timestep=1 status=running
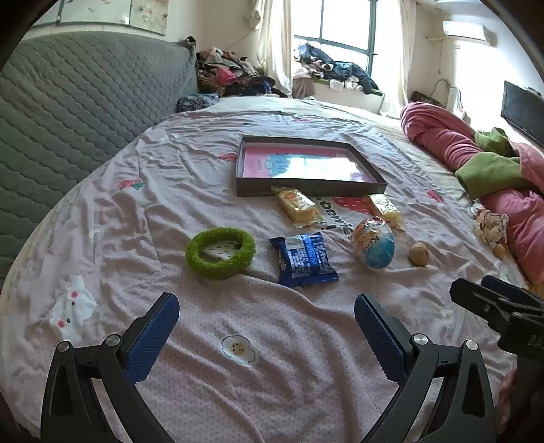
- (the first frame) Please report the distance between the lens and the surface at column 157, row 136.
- That's 23.7 inches.
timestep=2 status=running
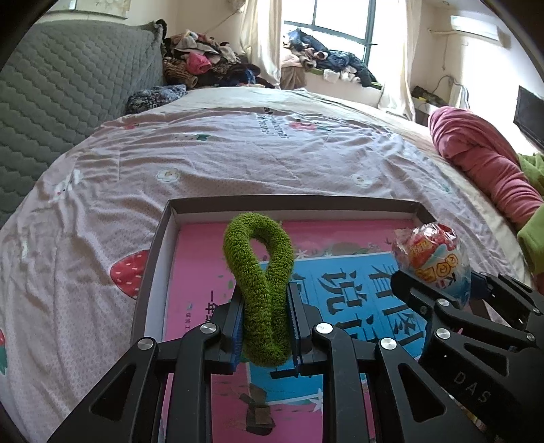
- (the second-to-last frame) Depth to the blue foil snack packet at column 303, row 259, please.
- That's 9.2 inches.
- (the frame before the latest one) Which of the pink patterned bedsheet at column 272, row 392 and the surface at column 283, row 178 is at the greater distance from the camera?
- It's the surface at column 283, row 178.
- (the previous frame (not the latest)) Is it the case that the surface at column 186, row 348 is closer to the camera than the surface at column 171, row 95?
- yep
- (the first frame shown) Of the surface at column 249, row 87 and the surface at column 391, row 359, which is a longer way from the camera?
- The more distant is the surface at column 249, row 87.
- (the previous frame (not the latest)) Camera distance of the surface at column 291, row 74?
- Approximately 83.5 inches.
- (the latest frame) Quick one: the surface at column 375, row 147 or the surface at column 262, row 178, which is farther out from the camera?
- The surface at column 375, row 147, it's more distant.
